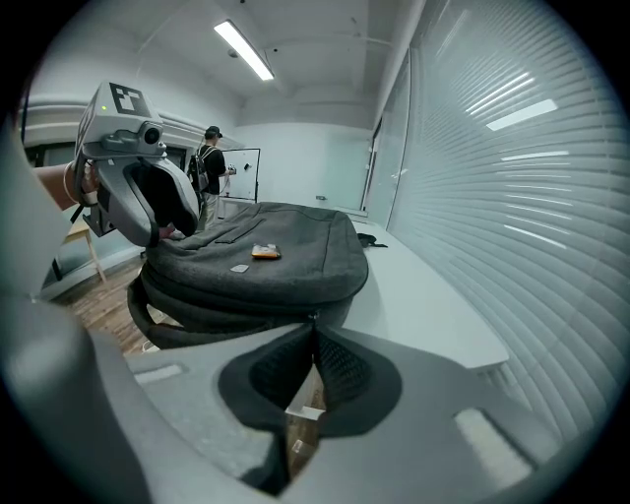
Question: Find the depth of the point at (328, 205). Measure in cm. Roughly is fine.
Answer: 293

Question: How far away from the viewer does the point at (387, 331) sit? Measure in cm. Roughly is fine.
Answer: 16

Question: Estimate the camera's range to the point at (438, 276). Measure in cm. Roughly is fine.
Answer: 33

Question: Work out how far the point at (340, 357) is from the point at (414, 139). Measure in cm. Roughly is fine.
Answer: 101

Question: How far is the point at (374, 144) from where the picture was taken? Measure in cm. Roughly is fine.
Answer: 237

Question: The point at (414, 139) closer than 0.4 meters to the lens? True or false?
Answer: false

